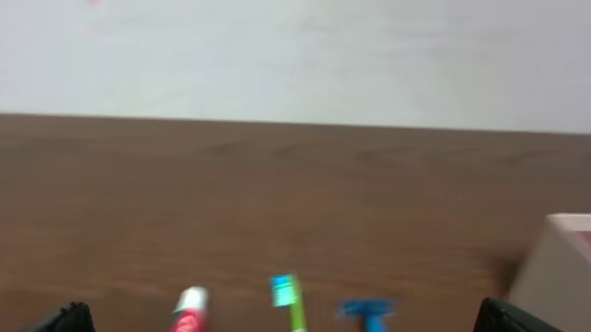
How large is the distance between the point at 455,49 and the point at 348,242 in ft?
1.18

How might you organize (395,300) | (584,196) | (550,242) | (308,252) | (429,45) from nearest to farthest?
(550,242) < (395,300) < (308,252) < (584,196) < (429,45)

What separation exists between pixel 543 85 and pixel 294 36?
0.39m

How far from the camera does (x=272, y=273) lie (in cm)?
34.2

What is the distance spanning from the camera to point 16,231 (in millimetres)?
359

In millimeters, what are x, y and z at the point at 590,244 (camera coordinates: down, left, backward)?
(61, -224, -314)

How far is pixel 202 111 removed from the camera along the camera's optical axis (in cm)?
59.4

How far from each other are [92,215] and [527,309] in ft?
1.29

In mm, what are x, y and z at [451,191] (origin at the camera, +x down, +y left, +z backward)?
(31, -185, -485)

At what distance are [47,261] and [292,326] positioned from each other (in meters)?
0.22

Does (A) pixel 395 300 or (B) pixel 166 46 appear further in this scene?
(B) pixel 166 46

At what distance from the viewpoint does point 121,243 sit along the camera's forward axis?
35.8cm

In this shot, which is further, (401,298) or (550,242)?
(401,298)

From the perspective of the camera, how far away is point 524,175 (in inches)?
21.06

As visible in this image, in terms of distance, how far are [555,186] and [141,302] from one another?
50.0 centimetres

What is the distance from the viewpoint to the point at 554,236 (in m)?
0.29

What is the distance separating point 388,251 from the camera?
38.2 centimetres

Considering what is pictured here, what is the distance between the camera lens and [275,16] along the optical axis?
0.54m

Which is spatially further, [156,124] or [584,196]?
[156,124]

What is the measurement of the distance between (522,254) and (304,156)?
0.27m

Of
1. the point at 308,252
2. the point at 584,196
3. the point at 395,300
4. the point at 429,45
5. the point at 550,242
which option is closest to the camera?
the point at 550,242

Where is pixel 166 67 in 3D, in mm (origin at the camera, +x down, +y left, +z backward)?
(-138, 182, -557)

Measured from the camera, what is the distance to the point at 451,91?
2.037 feet
